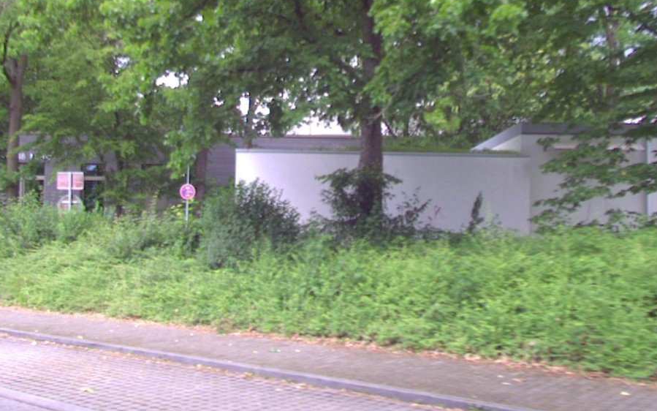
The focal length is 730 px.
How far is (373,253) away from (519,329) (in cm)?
291

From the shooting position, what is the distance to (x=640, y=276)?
309 inches

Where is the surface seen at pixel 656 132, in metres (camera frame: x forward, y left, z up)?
(14.26, -6.15, 1.34)

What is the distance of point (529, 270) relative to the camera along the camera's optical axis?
29.5ft

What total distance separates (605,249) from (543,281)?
39.0 inches

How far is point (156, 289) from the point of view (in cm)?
1115

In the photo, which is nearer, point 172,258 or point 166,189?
point 172,258

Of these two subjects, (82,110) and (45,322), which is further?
(82,110)

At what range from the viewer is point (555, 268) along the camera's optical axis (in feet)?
28.0

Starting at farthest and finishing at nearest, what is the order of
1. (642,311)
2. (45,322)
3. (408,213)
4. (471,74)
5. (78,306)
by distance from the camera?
(408,213)
(78,306)
(45,322)
(471,74)
(642,311)

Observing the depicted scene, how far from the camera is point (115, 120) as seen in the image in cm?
3027

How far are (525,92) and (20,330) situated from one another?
959 inches

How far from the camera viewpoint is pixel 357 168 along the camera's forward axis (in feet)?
44.8

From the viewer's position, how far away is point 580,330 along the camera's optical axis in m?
7.53

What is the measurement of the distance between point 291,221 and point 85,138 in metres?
22.3

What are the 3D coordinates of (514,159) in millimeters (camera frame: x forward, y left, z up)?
(16349, -4048, 991)

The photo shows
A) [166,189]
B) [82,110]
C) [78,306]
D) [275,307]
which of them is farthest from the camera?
[166,189]

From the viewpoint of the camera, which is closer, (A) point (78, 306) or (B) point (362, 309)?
(B) point (362, 309)

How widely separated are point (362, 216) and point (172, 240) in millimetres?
3598

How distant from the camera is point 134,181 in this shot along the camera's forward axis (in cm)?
3156

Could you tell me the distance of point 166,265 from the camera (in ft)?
37.8

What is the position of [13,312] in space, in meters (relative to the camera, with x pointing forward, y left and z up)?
(11.81, 5.26, -1.74)

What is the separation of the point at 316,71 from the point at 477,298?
4732 millimetres
